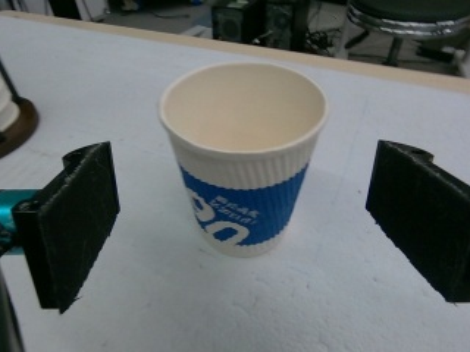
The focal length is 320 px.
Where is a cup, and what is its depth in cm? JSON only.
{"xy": [244, 154], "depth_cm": 12.3}
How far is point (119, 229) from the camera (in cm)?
21.0
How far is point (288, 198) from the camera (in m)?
0.157
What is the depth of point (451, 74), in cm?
152.9
